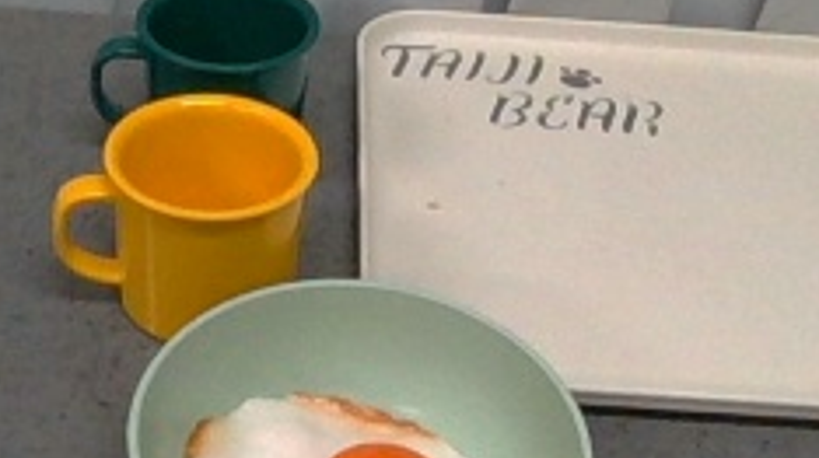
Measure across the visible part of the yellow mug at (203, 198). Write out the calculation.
Actual size ≈ 10.3 cm
Edges: (63, 264), (313, 147)
Size in the image = √((313 − 63)² + (264 − 147)²) = 276 px
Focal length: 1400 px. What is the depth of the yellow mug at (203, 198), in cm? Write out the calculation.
Depth = focal length × actual size / size in the image = 1400 × 10.3 / 276 = 52.2 cm
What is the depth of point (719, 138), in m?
0.657
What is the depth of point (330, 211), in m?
0.601
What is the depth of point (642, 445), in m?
0.494
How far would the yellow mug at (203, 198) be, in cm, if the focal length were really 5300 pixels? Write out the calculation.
Depth = focal length × actual size / size in the image = 5300 × 10.3 / 276 = 197.8 cm
